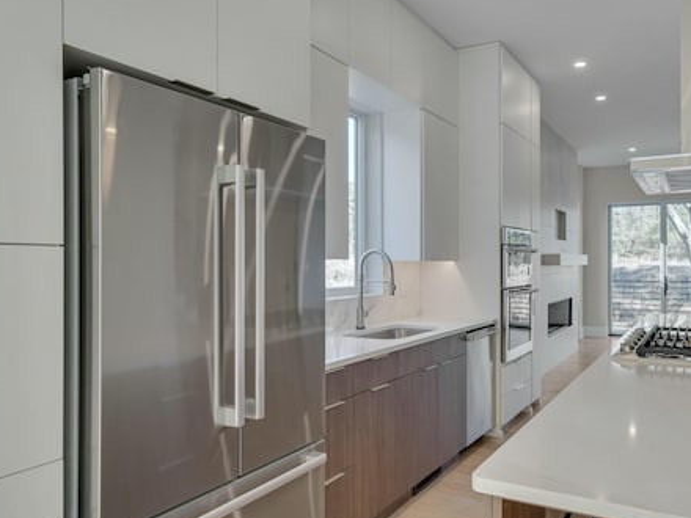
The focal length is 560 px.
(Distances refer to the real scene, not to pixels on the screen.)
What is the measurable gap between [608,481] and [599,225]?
29.1 ft

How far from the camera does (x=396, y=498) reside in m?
2.77

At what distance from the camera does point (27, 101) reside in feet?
4.00

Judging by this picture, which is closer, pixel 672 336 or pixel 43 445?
pixel 43 445

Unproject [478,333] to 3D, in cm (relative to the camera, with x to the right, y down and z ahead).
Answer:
(89, 50, 366)

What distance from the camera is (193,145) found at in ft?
4.87

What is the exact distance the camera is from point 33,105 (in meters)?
1.23

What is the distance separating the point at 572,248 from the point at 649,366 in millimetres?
5981

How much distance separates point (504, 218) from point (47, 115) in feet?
10.5

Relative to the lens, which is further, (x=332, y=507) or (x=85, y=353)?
(x=332, y=507)

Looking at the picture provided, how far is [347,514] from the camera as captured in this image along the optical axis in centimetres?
240

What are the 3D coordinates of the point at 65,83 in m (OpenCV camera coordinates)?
(-0.62, -0.39, 1.33)

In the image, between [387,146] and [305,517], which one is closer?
[305,517]

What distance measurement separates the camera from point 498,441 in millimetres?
3859

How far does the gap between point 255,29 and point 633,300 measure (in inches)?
341

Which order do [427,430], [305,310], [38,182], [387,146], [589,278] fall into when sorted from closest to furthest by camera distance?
1. [38,182]
2. [305,310]
3. [427,430]
4. [387,146]
5. [589,278]

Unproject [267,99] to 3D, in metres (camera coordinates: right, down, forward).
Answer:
(-0.24, -0.50, 1.82)

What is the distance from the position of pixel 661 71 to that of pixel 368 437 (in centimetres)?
388

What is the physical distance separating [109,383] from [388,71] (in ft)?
7.94

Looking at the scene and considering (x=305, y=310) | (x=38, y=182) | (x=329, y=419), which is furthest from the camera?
(x=329, y=419)

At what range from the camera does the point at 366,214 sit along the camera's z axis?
3732 millimetres

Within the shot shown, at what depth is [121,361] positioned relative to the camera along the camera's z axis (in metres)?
1.32

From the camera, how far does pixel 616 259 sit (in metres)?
8.89
